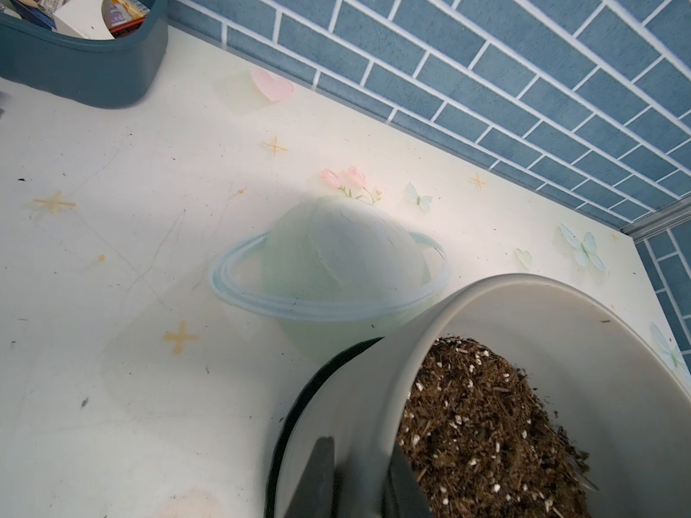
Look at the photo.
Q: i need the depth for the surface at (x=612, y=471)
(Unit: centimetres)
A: It's roughly 16.5 centimetres from the lens.
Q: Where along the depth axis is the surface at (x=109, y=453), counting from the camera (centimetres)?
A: I'd estimate 18.3 centimetres.
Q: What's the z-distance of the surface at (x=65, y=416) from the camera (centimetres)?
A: The camera is 18.4 centimetres from the surface at (x=65, y=416).
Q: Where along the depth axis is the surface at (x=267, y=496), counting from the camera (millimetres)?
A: The depth is 200 millimetres.
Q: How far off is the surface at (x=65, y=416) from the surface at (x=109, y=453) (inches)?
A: Best guess: 1.4 inches.
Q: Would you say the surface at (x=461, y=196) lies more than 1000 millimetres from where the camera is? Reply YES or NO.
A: NO.
